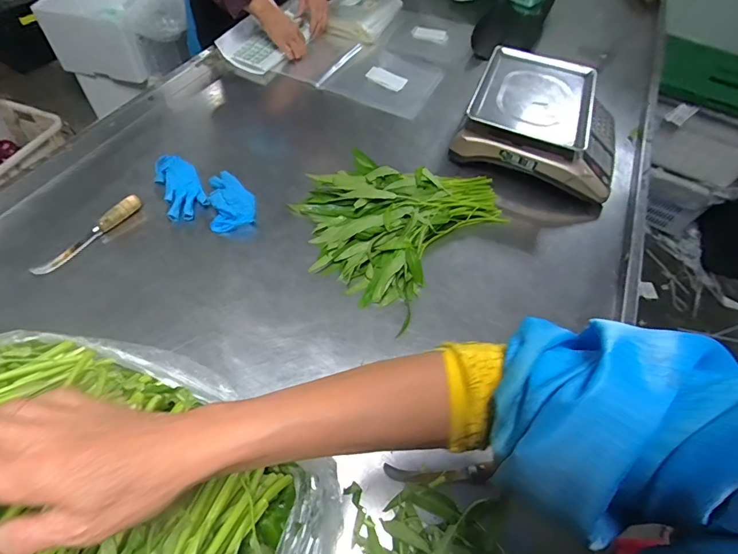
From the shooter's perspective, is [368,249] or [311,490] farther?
[368,249]

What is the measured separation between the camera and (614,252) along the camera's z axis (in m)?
0.818

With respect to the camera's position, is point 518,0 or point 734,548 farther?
point 518,0

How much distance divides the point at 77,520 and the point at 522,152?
34.30 inches

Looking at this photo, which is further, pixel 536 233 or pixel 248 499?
pixel 536 233

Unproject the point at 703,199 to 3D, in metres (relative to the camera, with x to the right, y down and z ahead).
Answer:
(1.458, -0.338, 1.816)

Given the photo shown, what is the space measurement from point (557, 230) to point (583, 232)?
0.078 m

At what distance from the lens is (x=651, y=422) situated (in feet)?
0.672

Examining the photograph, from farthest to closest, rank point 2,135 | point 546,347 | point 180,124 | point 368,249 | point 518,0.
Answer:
point 2,135, point 518,0, point 180,124, point 368,249, point 546,347

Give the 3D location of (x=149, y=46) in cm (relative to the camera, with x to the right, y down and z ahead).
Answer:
(-92.9, -97.5, 176.3)

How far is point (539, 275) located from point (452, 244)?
0.567 ft

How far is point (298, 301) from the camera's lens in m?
0.700

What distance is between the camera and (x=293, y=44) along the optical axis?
41.63 inches

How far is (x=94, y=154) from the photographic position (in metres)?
0.854

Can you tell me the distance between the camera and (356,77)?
3.552 ft

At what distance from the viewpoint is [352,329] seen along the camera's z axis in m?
0.677

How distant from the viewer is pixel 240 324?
2.192 feet

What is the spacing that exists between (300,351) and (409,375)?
393mm

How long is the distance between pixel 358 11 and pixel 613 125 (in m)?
0.746

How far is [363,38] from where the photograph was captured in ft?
3.865

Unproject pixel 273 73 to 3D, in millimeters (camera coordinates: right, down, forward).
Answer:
(-247, -523, 1075)

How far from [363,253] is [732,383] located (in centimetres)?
57.1

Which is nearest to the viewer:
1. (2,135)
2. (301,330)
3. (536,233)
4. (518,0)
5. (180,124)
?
(301,330)
